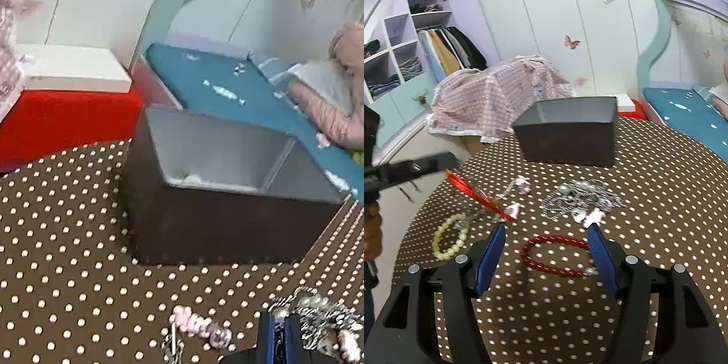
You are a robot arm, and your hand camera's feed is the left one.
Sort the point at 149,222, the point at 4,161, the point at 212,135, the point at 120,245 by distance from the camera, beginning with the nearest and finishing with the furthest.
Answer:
the point at 149,222 → the point at 120,245 → the point at 212,135 → the point at 4,161

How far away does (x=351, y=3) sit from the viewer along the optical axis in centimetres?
168.9

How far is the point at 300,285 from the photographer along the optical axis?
271mm

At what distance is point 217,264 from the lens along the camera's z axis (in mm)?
262

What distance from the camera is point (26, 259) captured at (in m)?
0.216

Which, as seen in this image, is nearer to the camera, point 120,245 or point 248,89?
point 120,245

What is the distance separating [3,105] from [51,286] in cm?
98.0

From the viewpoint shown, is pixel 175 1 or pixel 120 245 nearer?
pixel 120 245

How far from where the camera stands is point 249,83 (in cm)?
150.1

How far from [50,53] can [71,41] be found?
141 millimetres

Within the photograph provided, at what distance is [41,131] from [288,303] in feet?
3.566

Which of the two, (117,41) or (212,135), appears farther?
(117,41)

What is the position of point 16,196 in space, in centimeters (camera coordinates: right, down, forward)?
(-12.2, 0.7, 25.4)

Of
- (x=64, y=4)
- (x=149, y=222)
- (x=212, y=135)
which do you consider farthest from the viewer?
(x=64, y=4)

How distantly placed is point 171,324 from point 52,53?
4.171ft

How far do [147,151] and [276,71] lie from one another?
154.1 cm

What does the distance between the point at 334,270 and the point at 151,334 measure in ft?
0.590

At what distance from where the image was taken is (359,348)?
233mm

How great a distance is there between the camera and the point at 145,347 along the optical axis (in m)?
0.194

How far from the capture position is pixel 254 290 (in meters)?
0.254

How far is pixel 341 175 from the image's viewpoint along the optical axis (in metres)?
1.149

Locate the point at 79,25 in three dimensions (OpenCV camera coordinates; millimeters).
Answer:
(-422, -596, 1326)

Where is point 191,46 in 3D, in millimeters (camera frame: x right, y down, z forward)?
(18, -592, 1580)
